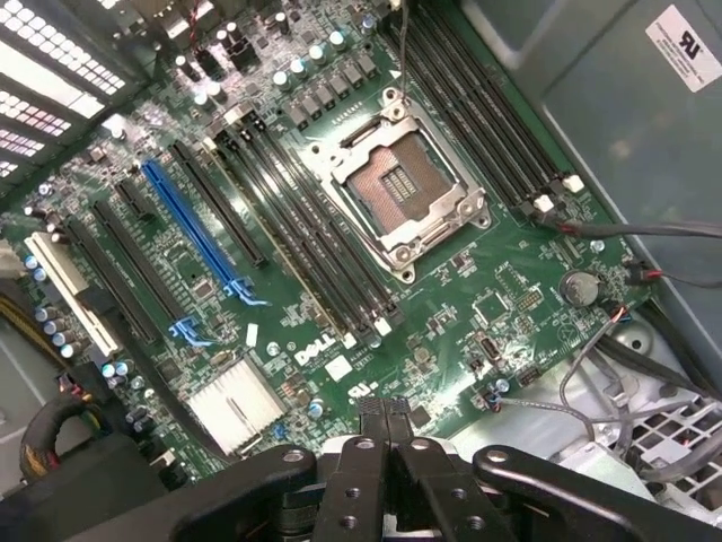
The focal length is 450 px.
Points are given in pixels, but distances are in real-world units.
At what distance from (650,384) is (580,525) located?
0.824 ft

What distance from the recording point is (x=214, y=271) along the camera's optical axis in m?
0.265

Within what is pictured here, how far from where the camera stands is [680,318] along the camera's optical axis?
0.271 metres

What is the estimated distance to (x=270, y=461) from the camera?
99 millimetres

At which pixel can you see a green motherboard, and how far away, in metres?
(451,281), 0.270 metres

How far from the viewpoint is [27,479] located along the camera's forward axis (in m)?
0.211

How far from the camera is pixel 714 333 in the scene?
0.252 metres

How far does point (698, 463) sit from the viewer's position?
0.614 feet

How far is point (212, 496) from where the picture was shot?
3.34 inches

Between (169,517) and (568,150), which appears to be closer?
(169,517)

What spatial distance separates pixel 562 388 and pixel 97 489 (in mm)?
250

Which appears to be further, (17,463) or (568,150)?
(568,150)

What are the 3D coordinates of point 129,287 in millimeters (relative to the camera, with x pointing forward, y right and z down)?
(277, -144, 7)

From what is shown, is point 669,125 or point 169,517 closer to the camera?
point 169,517

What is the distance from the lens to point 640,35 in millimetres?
171

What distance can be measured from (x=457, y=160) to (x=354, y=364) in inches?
5.42

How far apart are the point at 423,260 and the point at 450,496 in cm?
19.5

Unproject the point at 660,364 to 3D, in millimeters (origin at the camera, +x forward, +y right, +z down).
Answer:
(277, 189, 55)
